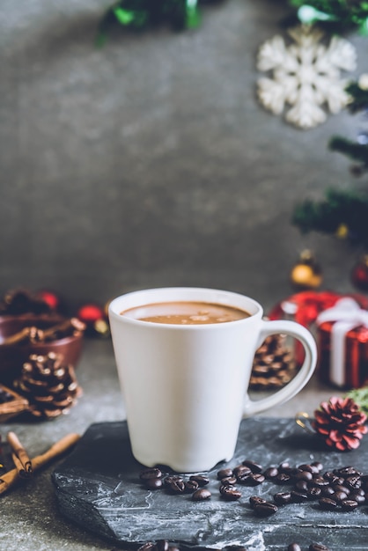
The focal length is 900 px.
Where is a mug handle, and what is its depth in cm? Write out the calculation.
Location: (301, 373)
Endpoints: (268, 408), (299, 324)
Apparent size = sqrt((299 - 268)^2 + (408 - 324)^2) = 90 px
Actual size: about 5.4 cm
Depth = focal length * actual size / apparent size = 900 * 5.4 / 90 = 54.0 cm
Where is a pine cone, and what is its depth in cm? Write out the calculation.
Location: (47, 385)
Endpoints: (33, 354), (62, 413)
Apparent size = sqrt((62 - 33)^2 + (413 - 354)^2) = 66 px
Actual size: about 4.7 cm
Depth = focal length * actual size / apparent size = 900 * 4.7 / 66 = 64.1 cm
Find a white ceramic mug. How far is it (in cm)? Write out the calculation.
Location: (194, 377)
Endpoints: (130, 440), (261, 310)
Apparent size = sqrt((261 - 130)^2 + (440 - 310)^2) = 185 px
Actual size: about 10.6 cm
Depth = focal length * actual size / apparent size = 900 * 10.6 / 185 = 51.6 cm
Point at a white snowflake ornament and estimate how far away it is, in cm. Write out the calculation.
Location: (305, 75)
Endpoints: (276, 113), (333, 37)
Apparent size = sqrt((333 - 276)^2 + (113 - 37)^2) = 95 px
Actual size: about 9.4 cm
Depth = focal length * actual size / apparent size = 900 * 9.4 / 95 = 89.1 cm
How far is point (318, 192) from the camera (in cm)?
92.0
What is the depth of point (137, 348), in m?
0.509
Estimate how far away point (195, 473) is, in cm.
52.5
